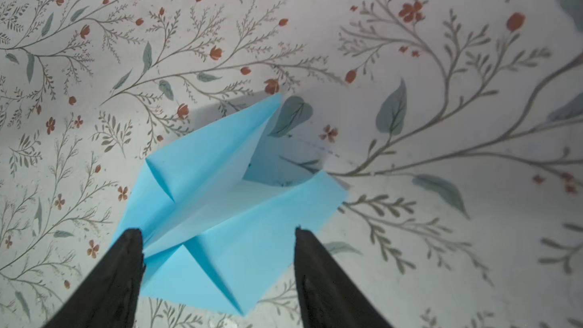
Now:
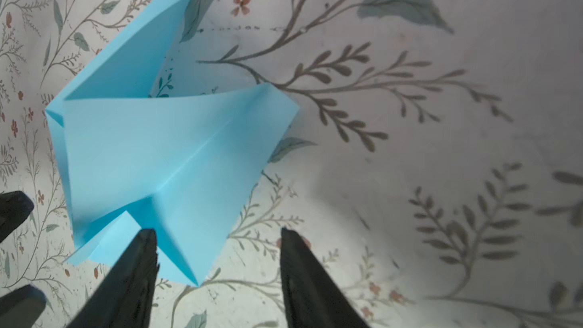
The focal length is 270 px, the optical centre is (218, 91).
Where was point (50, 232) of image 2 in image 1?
[58, 238]
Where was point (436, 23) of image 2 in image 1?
[461, 209]
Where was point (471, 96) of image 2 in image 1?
[472, 262]
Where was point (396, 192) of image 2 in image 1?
[413, 307]
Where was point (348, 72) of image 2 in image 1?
[397, 215]
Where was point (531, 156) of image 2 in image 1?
[500, 311]
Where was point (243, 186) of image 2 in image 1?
hidden
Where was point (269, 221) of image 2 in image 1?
hidden
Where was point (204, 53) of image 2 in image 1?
[288, 153]
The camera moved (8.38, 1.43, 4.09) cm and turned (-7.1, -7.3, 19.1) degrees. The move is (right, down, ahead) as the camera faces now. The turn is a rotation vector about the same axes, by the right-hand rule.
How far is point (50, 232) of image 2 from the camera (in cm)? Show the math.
In image 1: (58, 238)
Lens distortion: small, but non-square pixels can throw off triangulation
Depth by eye ≈ 25.1 cm
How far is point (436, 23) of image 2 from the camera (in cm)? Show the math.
In image 1: (461, 209)
Lens distortion: small, but non-square pixels can throw off triangulation
Depth by eye ≈ 8.5 cm
